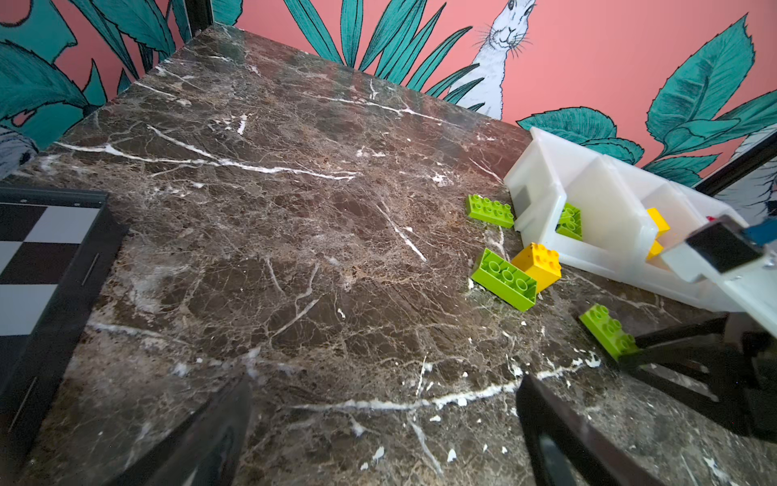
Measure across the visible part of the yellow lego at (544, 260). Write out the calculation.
Physical span ≈ 4.0 cm
Opposite edges: (528, 275), (555, 251)
Apparent span = √((555 − 528)² + (275 − 251)²) = 36 px
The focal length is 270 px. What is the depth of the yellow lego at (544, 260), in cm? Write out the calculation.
Distance = focal length × physical span / apparent span = 270 × 4.0 / 36 = 30.0 cm
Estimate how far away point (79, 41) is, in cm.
30.6
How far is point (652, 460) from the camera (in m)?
0.237
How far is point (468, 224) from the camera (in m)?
0.353
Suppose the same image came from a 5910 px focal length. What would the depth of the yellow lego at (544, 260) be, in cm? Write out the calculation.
Distance = focal length × physical span / apparent span = 5910 × 4.0 / 36 = 656.7 cm
